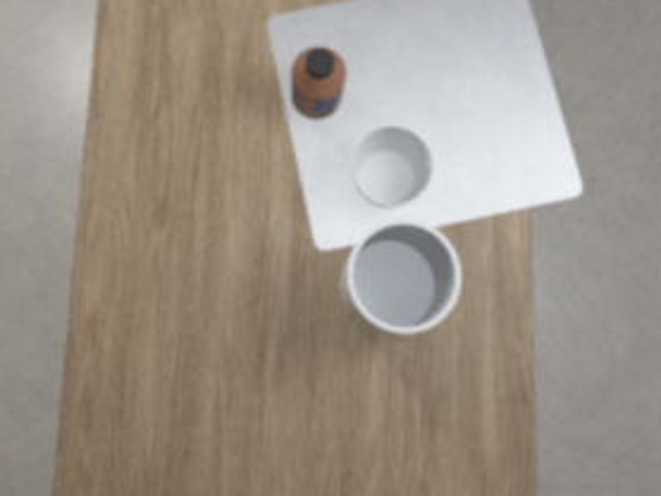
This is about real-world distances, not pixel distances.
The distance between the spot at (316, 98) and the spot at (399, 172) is 137 mm.
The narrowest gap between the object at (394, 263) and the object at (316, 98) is 147 mm.
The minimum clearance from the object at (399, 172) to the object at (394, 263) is 23 mm.
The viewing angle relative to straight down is 7 degrees.
